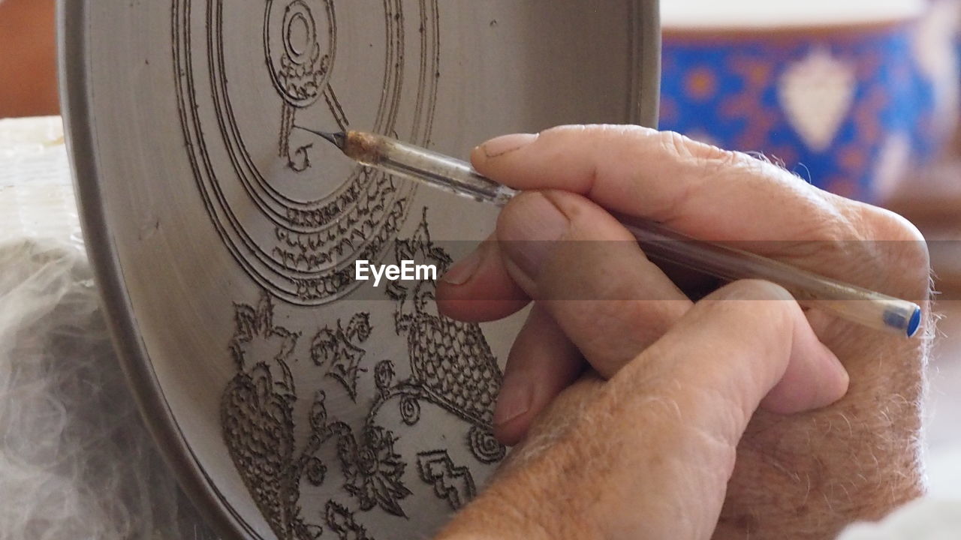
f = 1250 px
### Measure the surface at (808, 237) to the engraving tool at (644, 232), straight line.
a) 0.03 m
b) 0.07 m
c) 0.15 m
d) 0.02 m
a)

### How much distance lies between the surface at (185, 154) and the surface at (616, 342), point to point?
a) 0.31 m
b) 0.10 m
c) 0.17 m
b)

### Where along the depth axis is the engraving tool, counting from the camera?
a) 0.27 m
b) 0.44 m
a)

### The surface at (616, 342) is how far from the camera?
a) 1.94 m
b) 0.52 m
c) 1.00 m
d) 0.27 m
d)

